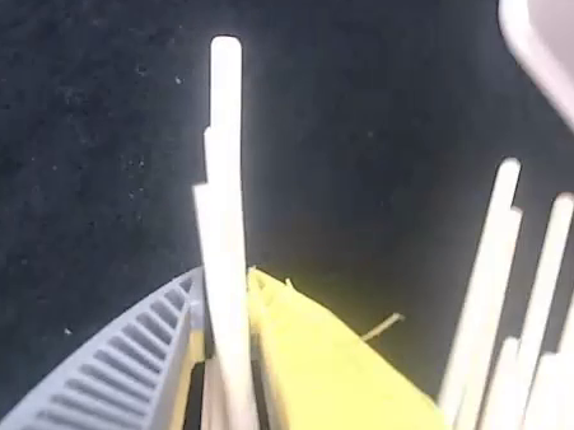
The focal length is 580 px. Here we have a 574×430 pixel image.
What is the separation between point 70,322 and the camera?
128 millimetres

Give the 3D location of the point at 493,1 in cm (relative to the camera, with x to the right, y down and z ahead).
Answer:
(5.8, -6.0, 16.4)

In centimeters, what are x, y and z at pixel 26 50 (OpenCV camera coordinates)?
(-5.7, -3.6, 12.5)

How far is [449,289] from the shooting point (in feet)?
0.521

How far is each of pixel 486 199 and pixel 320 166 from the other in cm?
5.0

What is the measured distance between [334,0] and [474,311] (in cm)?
9.1

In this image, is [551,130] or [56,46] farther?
[551,130]

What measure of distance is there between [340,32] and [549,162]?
73mm

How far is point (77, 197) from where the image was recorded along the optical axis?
12.8 centimetres

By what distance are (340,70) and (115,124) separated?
5.8cm

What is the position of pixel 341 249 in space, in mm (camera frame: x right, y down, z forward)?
(14, 9, 149)

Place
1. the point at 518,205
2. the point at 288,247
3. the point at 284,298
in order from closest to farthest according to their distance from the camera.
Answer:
the point at 284,298 → the point at 288,247 → the point at 518,205

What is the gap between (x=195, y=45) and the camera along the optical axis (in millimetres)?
137

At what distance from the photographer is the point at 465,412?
0.524 ft

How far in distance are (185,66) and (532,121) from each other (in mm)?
100

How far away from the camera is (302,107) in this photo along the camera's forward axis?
0.145 metres

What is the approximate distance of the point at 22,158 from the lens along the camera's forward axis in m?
0.125

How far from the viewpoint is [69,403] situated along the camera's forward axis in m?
0.088

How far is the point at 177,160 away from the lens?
135mm

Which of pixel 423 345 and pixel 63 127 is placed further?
pixel 423 345

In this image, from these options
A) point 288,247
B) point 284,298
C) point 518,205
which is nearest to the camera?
point 284,298

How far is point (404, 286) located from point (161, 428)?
0.082 m
